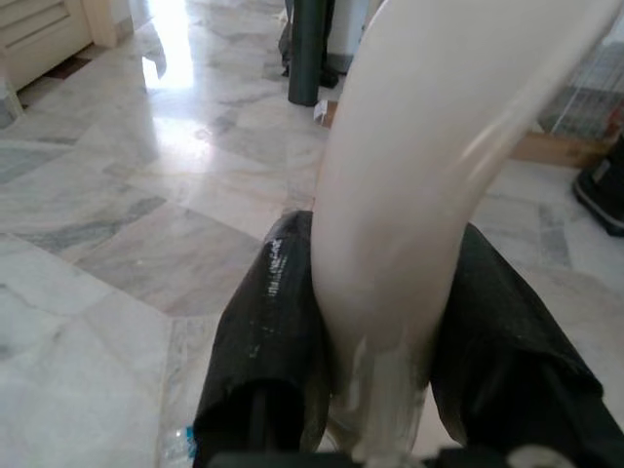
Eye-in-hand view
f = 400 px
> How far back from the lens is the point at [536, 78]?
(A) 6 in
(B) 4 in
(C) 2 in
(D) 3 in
B
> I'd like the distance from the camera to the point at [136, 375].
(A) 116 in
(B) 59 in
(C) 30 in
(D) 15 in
C
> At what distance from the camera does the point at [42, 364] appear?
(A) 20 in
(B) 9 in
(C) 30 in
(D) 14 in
C
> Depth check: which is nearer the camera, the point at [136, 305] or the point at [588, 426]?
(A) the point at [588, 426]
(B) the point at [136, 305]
A
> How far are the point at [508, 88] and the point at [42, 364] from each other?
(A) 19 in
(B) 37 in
B
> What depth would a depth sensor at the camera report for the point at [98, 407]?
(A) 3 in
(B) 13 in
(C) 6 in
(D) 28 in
D
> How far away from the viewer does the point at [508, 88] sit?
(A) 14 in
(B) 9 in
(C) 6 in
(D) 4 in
D
